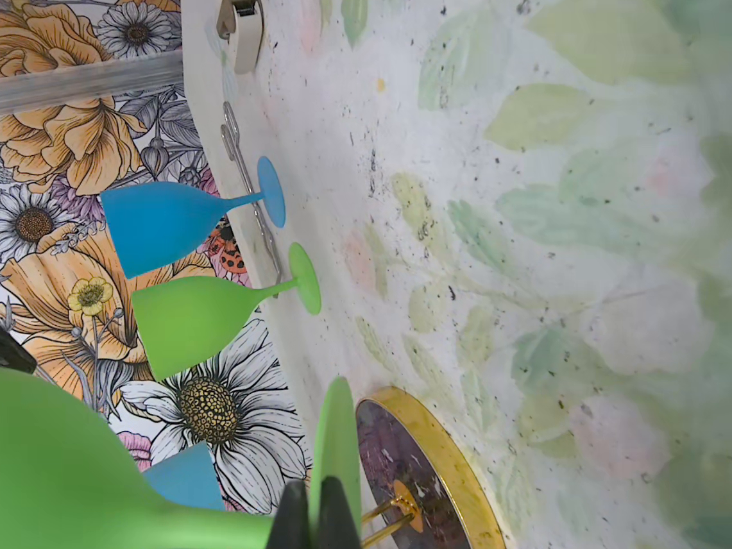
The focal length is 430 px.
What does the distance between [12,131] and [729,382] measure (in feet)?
2.968

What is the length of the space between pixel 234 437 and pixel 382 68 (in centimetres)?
60.2

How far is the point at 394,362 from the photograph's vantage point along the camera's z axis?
32.6cm

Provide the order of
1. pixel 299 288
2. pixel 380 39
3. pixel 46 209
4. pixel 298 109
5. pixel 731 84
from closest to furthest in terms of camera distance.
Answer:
pixel 731 84
pixel 380 39
pixel 298 109
pixel 299 288
pixel 46 209

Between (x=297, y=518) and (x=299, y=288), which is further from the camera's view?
(x=299, y=288)

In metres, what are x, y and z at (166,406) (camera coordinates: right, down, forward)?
(-0.315, 0.192, 0.648)

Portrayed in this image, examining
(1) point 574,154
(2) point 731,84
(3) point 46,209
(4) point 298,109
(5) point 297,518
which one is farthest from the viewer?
(3) point 46,209

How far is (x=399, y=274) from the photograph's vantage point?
283 millimetres

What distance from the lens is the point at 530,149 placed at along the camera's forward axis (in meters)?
0.171

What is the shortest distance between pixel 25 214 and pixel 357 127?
2.142ft

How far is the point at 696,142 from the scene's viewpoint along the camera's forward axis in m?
0.128

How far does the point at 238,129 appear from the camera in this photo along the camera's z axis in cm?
50.5

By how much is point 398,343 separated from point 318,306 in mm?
144

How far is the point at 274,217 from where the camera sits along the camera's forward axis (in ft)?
1.574

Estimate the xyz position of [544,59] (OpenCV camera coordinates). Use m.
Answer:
(0.060, -0.070, 0.156)

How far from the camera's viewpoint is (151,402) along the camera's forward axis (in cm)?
64.1

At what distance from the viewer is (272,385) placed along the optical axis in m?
0.714

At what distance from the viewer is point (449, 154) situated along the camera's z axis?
210 mm

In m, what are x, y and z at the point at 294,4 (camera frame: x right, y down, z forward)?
(-0.052, -0.178, 0.295)

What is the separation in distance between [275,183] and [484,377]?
291 millimetres

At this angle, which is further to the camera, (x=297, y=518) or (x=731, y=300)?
(x=731, y=300)

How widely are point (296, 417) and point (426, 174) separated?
578 mm

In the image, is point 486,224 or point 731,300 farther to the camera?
point 486,224
